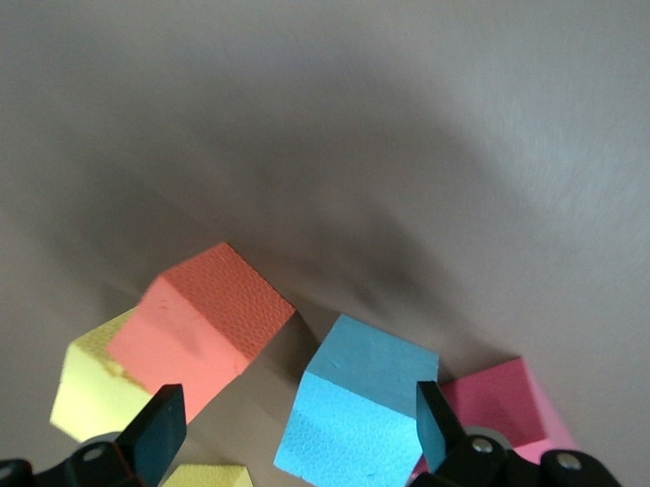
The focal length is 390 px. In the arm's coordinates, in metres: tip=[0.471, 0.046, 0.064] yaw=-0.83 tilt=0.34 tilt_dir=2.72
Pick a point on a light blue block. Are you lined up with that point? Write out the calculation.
Light blue block: pixel (355, 414)
Where the gripper would land: (305, 381)
Offset right in the image ≈ 0.022 m
Offset up in the image ≈ -0.011 m
Image right, in the arm's axes = (cos(yaw), sin(yaw)) = (cos(-0.83), sin(-0.83)) = (0.675, -0.738)
Image up, in the arm's axes = (-sin(yaw), cos(yaw)) = (0.738, 0.675)
Move = offset right × image right + offset up × image up = 0.022 × (0.675, -0.738) + (-0.011) × (0.738, 0.675) = (0.007, -0.024) m
Target = tip + move = (0.471, 0.046) + (0.007, -0.024) = (0.478, 0.022) m
Length of the move = √(0.007² + (-0.024)²) = 0.025 m
Lined up (within 0.02 m)? 0.025 ≥ 0.02, so no
